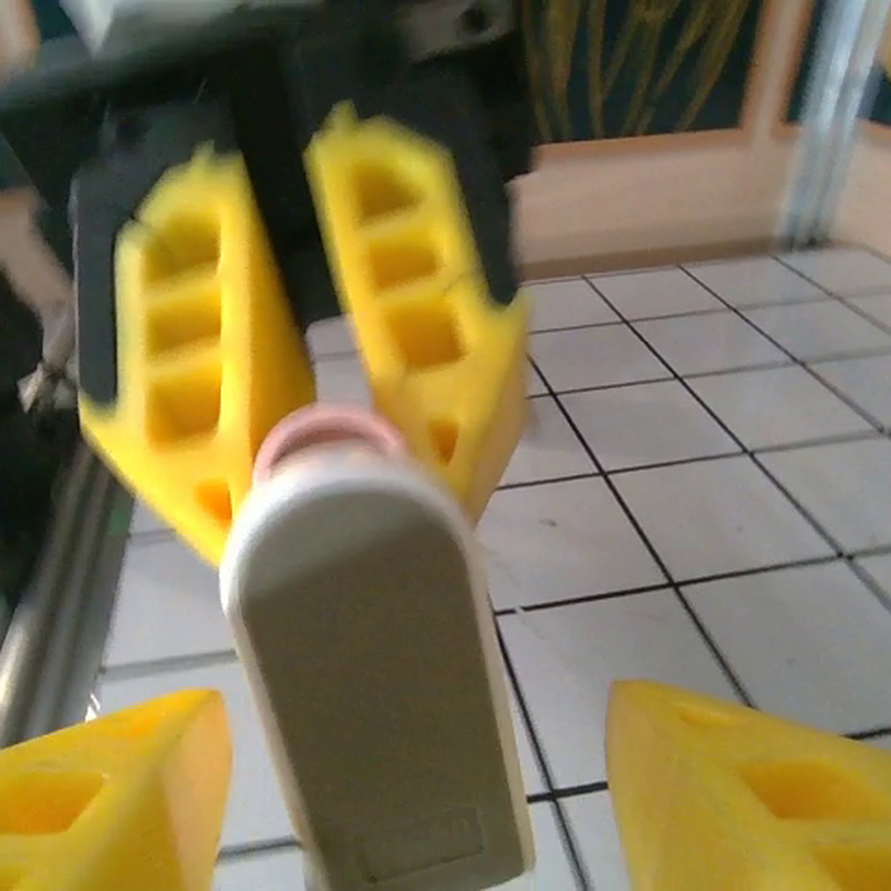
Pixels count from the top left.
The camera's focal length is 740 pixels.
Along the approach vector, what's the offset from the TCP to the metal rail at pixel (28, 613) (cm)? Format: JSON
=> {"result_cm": 25}
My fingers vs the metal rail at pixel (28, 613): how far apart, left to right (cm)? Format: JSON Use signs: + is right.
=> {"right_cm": -20}
